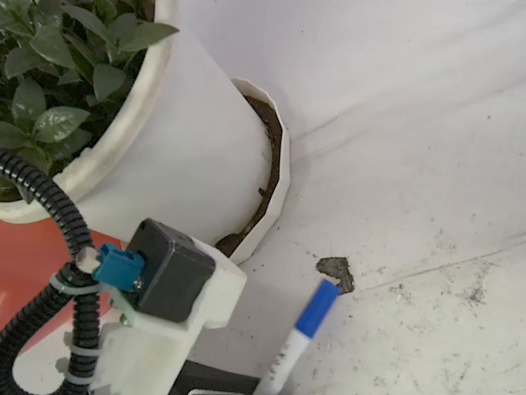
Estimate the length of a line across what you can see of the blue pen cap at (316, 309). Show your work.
True size ≈ 3.5 cm
Edges: (302, 333), (333, 283)
Size in pixels = √((333 - 302)² + (333 - 283)²) = 59 px
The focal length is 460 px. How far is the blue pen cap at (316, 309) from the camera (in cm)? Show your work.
Distance = focal length × true size / size in pixels = 460 × 3.5 / 59 = 27.3 cm
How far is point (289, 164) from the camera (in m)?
0.343
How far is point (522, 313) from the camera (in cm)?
25.0
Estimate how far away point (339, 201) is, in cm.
32.1
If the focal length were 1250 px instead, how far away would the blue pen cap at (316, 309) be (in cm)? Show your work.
Distance = focal length × true size / size in pixels = 1250 × 3.5 / 59 = 74.2 cm
